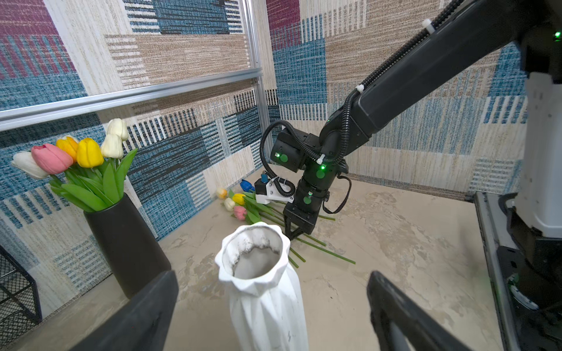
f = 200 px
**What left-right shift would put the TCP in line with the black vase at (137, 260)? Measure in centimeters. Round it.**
left 26 centimeters

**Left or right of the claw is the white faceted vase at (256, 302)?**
left

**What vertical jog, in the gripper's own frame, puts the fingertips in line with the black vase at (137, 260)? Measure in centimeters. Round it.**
down 25 centimeters

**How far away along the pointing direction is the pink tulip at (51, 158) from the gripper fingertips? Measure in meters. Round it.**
approximately 0.21 meters

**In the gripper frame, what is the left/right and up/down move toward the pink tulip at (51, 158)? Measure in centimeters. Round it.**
left 32 centimeters / down 3 centimeters

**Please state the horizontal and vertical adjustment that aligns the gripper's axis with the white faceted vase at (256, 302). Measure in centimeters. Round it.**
left 1 centimeter / down 8 centimeters

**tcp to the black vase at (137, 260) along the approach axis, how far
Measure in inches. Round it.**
approximately 9 inches

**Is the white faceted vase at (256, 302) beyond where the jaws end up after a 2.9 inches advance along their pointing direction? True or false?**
false

